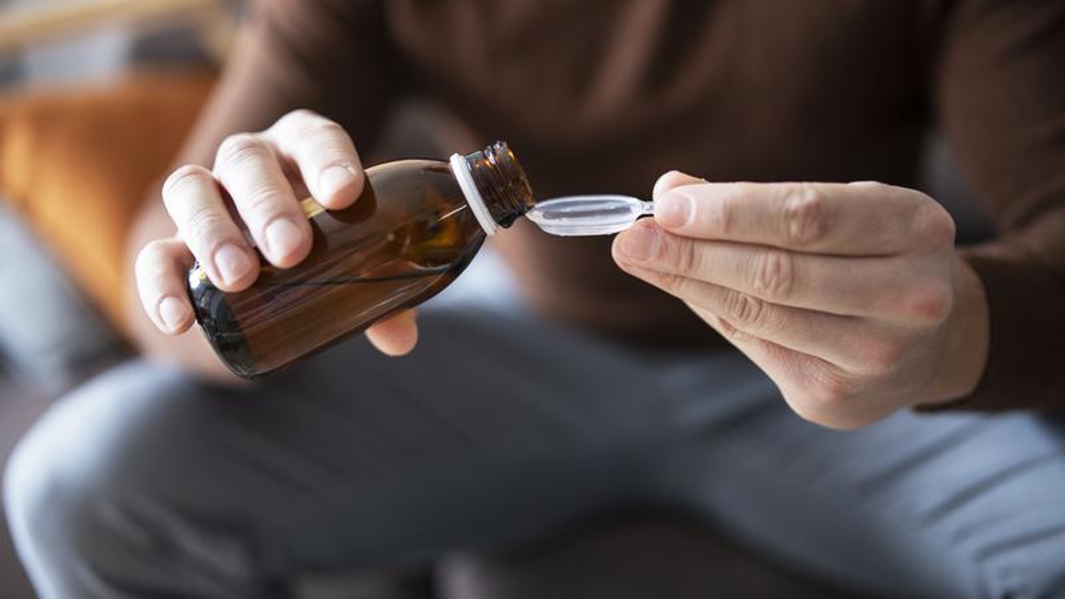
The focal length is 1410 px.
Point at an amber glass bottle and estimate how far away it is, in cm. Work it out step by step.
Position in the image: (365, 260)
Opposite edges: (216, 348), (519, 167)
Span in pixels = sqrt((519 - 216)**2 + (348 - 167)**2) = 353 px
Actual span ~ 11.9 cm
Distance from the camera = focal length * actual span / span in pixels = 1410 * 11.9 / 353 = 47.5 cm
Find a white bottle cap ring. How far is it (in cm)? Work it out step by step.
Position in the image: (473, 193)
Opposite edges: (453, 155), (493, 234)
Span in pixels = sqrt((493 - 453)**2 + (234 - 155)**2) = 89 px
Actual span ~ 3.0 cm
Distance from the camera = focal length * actual span / span in pixels = 1410 * 3.0 / 89 = 47.5 cm
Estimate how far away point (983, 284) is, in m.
0.514
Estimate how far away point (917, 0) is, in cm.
62.7
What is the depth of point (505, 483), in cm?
68.3
